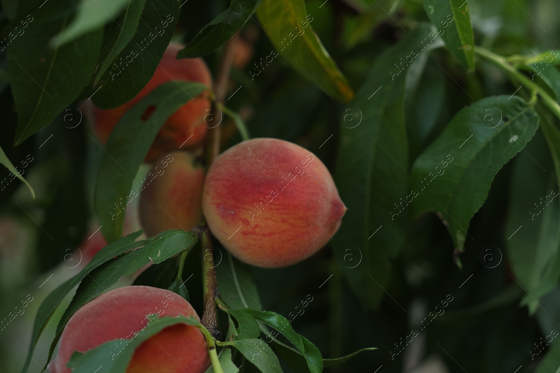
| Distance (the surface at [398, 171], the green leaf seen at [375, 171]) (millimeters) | 15 |
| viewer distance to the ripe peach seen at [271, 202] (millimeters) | 304 |
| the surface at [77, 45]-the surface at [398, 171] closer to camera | surface at [77, 45] |
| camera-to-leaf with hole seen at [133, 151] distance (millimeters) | 330 |
